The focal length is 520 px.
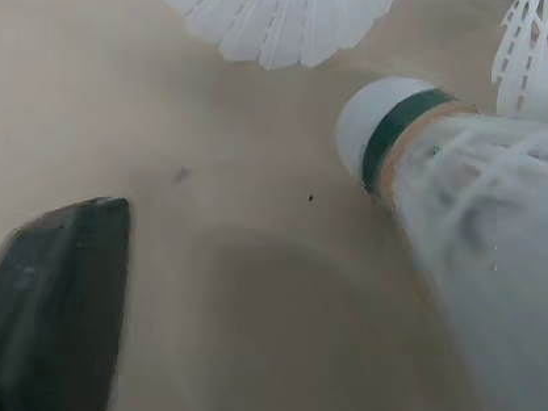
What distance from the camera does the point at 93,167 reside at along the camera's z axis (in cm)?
12.9

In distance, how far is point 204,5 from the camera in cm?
13.3

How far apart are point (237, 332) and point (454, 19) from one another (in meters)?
0.102

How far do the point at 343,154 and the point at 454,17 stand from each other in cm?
7.1

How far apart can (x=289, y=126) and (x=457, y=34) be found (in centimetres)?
5.3

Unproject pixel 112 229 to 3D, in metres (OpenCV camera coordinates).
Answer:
(-0.027, 0.004, 0.086)

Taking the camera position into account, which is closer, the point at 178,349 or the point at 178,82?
the point at 178,349

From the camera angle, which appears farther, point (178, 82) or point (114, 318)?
point (178, 82)

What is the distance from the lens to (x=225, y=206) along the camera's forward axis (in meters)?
0.119

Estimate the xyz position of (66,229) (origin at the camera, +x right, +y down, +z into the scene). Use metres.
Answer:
(-0.030, 0.003, 0.074)

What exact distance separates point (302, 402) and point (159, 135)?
0.241 ft

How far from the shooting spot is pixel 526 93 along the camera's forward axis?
119 mm

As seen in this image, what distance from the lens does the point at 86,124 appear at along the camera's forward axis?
13.7 centimetres

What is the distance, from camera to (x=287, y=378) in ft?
0.321

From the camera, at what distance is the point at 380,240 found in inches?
4.32

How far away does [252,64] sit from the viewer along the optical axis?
0.143 meters

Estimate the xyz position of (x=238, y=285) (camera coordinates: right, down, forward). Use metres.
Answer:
(-0.008, 0.016, 0.108)

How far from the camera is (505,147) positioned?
7.2cm

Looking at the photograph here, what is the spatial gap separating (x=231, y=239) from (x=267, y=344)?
0.079ft

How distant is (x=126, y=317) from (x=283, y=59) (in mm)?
75
